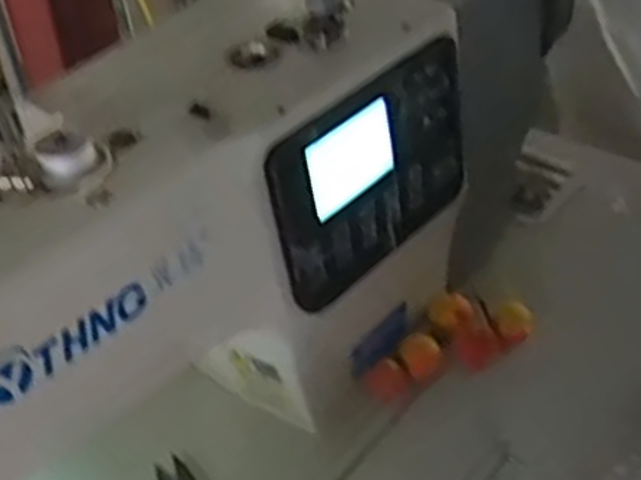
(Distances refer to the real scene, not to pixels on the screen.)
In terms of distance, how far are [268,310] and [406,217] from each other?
103 mm

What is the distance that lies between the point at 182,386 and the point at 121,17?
2.201ft

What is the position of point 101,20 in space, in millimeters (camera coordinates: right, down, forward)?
(-273, -273, 1127)

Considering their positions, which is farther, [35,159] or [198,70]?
[198,70]

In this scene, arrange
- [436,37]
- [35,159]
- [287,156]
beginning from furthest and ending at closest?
[436,37] → [287,156] → [35,159]

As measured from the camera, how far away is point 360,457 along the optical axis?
0.522 m

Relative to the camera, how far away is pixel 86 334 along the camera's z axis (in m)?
0.375

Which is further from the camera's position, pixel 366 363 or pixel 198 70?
pixel 366 363

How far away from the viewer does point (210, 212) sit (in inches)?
16.25

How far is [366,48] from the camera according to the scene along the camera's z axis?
46.2 centimetres

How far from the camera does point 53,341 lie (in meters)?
0.366

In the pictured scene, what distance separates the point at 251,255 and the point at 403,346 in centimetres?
17.8

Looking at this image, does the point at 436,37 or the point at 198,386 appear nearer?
the point at 436,37

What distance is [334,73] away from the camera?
44.6cm

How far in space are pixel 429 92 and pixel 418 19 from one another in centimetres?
3.9

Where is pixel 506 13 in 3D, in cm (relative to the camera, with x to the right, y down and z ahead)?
(15.5, -18.9, 76.8)

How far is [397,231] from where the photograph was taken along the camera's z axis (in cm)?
50.8

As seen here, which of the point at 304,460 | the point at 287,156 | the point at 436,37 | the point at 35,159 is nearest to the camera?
the point at 35,159

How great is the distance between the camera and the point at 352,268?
0.483 metres

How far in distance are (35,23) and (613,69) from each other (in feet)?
3.387

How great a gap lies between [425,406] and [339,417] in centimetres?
5.3

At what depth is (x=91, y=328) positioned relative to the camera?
375 millimetres

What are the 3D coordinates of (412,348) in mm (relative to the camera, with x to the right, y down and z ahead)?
(57, 68, 572)
